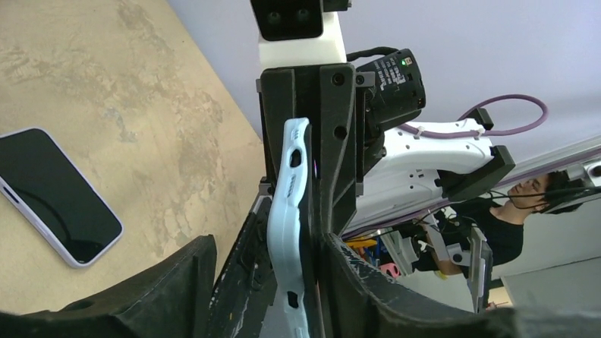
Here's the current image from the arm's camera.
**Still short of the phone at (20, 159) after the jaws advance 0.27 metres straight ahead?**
No

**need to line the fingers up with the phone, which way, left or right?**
From what I can see, left.

